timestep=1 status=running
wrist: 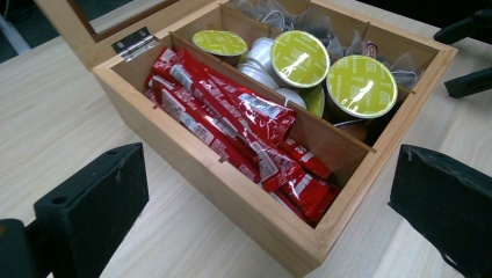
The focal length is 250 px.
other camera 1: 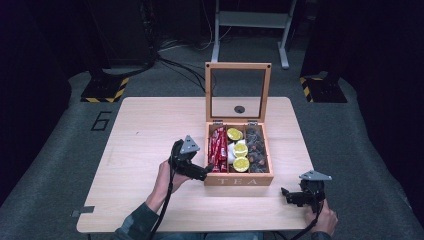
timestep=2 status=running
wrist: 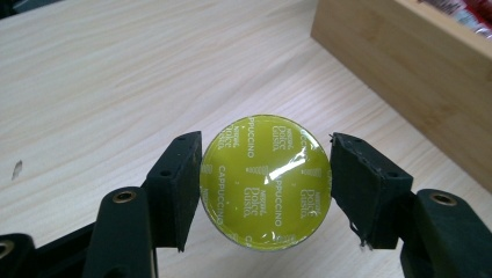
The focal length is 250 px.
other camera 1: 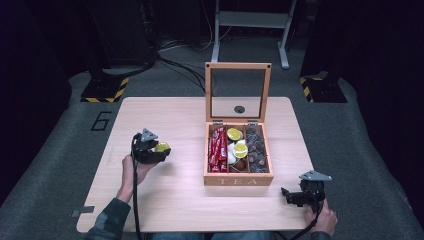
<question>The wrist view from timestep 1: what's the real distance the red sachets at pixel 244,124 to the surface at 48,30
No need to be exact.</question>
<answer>around 2002 millimeters</answer>
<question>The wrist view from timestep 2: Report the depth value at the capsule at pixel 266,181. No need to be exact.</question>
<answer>around 84 millimeters</answer>
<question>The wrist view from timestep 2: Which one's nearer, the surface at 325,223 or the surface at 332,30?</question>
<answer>the surface at 325,223</answer>
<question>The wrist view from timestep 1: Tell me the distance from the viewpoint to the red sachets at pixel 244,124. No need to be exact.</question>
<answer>around 170 millimeters</answer>
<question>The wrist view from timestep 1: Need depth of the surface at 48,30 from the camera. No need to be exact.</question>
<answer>around 1579 millimeters</answer>
